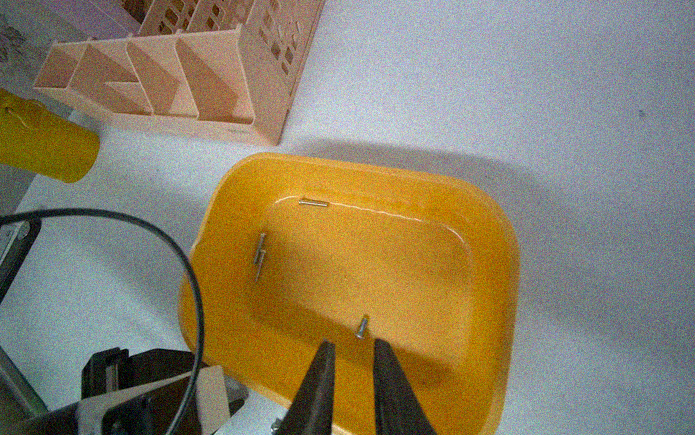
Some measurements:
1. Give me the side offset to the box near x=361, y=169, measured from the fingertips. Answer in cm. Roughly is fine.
Should be 1 cm to the right.
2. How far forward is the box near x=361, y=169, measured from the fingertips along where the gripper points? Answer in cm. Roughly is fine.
12 cm from the fingertips.
